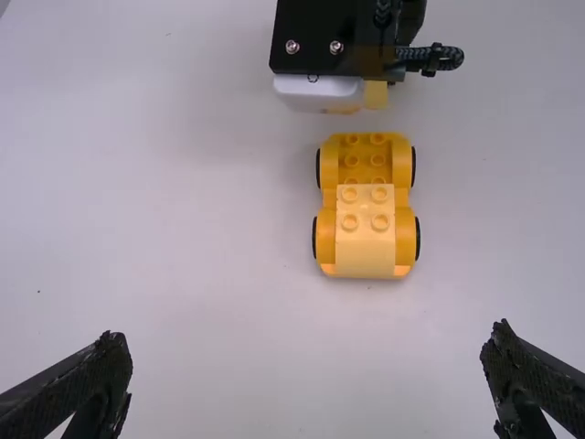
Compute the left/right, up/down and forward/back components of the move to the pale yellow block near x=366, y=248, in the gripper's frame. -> right: 3.5 cm, down: 2.4 cm, forward: 9.6 cm
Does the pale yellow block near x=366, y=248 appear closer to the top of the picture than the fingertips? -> yes
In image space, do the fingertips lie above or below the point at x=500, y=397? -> above
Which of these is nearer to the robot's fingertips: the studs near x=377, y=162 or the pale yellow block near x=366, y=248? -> pale yellow block
